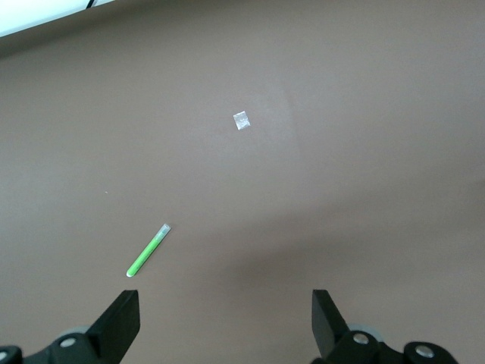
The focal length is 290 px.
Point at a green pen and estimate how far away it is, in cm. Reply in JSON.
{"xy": [162, 233], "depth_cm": 57.8}
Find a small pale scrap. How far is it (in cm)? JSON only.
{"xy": [241, 119], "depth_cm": 55.2}
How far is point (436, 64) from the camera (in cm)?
51.8
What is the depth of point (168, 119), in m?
0.562
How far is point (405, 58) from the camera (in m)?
0.521
